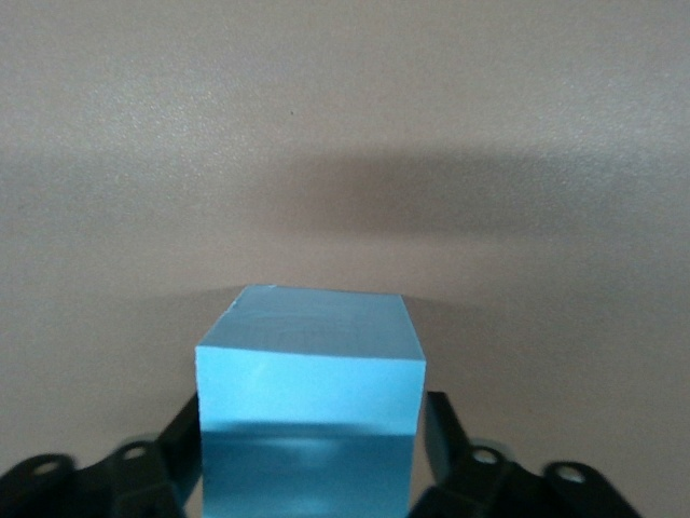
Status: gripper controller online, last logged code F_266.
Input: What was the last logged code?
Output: F_266
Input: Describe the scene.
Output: A light blue block is between the two black fingers of a gripper, with a shadow across the lower part of its front face. Behind it is a plain, greyish-beige surface with soft shadows and a slight sheen.
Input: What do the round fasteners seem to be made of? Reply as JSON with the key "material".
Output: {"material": "metal"}
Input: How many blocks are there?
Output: One
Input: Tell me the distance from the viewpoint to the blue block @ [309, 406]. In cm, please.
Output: 10.9 cm
